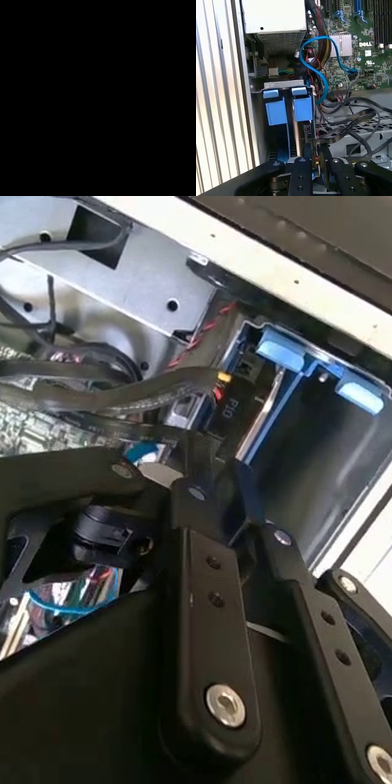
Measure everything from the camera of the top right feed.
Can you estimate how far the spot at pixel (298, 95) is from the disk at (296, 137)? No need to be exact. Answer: Roughly 5 cm
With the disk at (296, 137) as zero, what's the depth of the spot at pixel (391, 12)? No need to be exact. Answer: Roughly 12 cm
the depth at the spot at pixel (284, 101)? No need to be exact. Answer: Roughly 18 cm
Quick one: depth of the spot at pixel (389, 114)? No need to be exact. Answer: Roughly 34 cm
